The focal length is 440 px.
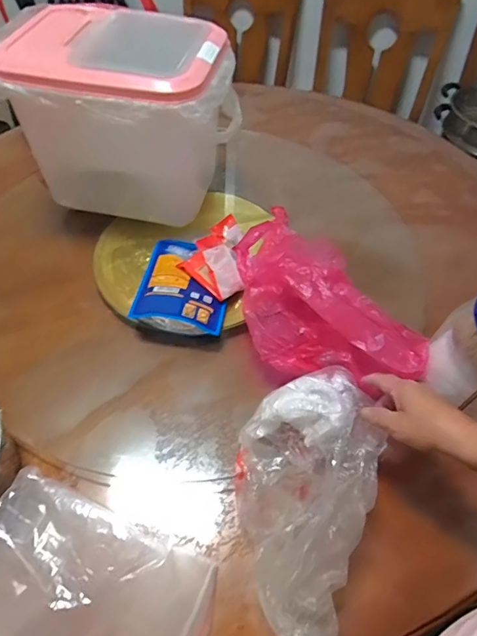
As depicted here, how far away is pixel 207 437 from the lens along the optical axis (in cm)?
58.6

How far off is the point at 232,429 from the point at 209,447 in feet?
0.126

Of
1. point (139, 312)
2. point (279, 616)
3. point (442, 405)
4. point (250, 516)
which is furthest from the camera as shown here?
point (139, 312)

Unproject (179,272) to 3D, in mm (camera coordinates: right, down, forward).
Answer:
(-91, -70, 683)

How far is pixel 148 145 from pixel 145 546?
1.663 ft

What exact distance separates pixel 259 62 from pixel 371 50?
34.2 centimetres

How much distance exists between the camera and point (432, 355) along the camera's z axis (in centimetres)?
55.1

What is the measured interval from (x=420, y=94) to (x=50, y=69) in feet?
4.016

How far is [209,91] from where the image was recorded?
1.891ft

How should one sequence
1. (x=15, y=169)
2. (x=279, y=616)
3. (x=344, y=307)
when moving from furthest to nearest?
(x=15, y=169) > (x=344, y=307) > (x=279, y=616)

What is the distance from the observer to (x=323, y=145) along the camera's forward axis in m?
1.025

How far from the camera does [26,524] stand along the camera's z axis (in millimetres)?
478

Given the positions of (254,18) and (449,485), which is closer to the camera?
(449,485)

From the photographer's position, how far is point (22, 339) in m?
0.673

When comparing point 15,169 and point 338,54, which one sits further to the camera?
point 338,54

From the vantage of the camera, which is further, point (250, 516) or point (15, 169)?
point (15, 169)

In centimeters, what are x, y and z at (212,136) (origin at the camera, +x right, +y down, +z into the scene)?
(-3.6, -25.6, 63.6)

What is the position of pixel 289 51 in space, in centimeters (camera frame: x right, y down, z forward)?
(15.5, -80.7, 137.0)

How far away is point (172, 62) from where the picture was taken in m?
0.564

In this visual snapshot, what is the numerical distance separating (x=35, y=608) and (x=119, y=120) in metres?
0.576

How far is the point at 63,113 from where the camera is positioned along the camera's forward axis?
59.2 cm

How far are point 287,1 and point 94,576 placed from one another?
1.455 metres

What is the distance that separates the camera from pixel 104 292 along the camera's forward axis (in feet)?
2.263
